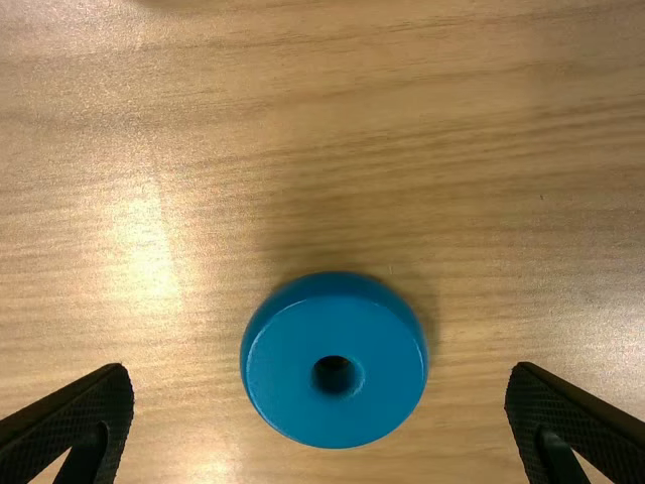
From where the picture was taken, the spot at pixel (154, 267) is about 14.7cm away.
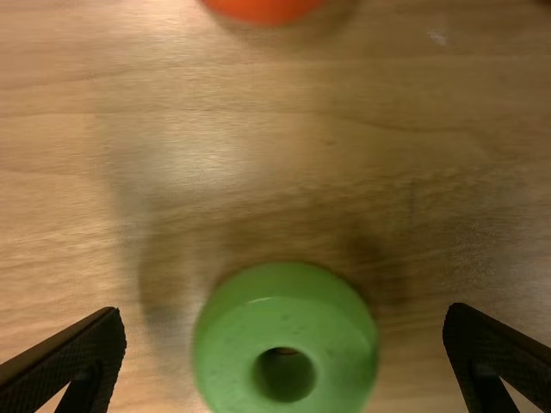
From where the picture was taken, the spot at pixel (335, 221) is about 9.6cm away.
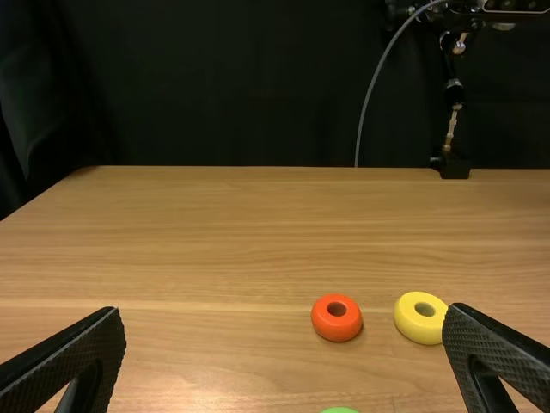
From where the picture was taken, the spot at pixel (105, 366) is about 7.2cm away.
